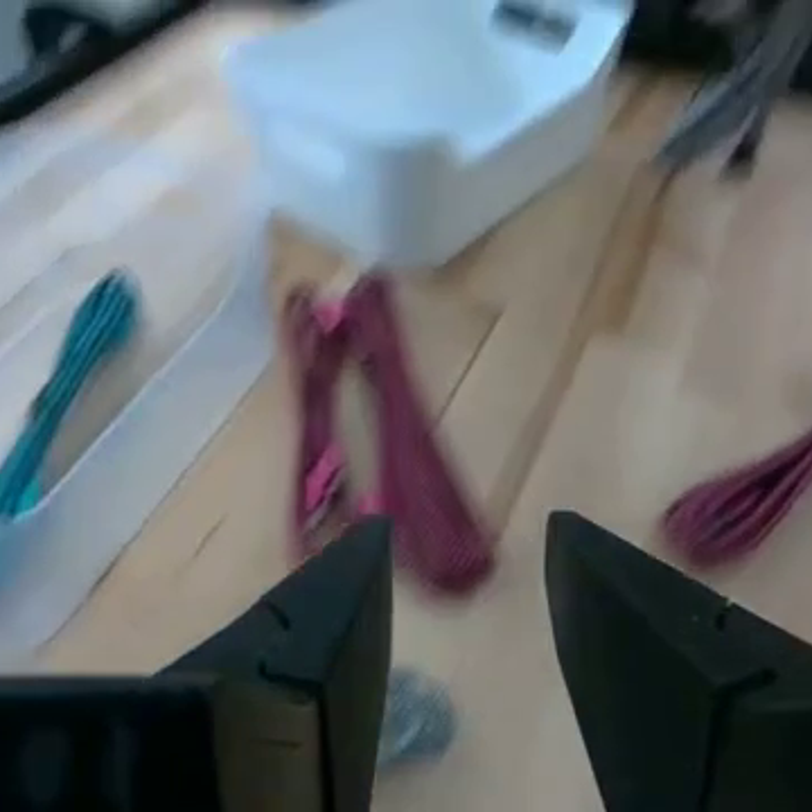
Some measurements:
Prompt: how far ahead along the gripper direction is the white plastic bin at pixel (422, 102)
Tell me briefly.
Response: Approx. 42.4 cm.

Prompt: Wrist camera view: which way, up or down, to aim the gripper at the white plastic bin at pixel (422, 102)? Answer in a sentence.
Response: Move the hand up.

